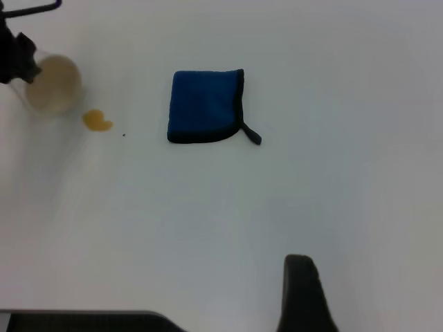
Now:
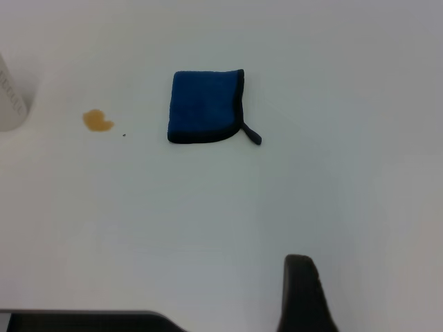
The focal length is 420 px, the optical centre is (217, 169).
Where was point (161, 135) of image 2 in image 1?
[161, 135]
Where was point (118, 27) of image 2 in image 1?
[118, 27]
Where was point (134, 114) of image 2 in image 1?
[134, 114]
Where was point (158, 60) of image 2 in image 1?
[157, 60]
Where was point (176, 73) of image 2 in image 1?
[175, 73]
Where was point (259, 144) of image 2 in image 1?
[258, 143]
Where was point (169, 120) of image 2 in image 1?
[168, 119]
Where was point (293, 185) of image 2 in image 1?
[293, 185]
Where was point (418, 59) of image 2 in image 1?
[417, 58]
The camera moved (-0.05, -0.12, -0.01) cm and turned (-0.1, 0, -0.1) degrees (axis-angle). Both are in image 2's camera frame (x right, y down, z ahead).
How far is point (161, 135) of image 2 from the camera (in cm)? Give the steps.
In image 1: (161, 135)
Lens distortion: small
Without the rotation = (161, 135) rotated by (0.1, 0, 0.1) degrees = (161, 134)
Parallax in y = 134 − 135 = -1 px, too small to triangulate
Depth ≈ 59.7 cm
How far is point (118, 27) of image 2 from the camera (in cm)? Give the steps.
In image 1: (118, 27)
Lens distortion: small
Without the rotation = (118, 27) rotated by (0.1, 0, 0.1) degrees = (118, 26)
Parallax in y = 26 − 27 = -1 px, too small to triangulate
Depth ≈ 72.4 cm
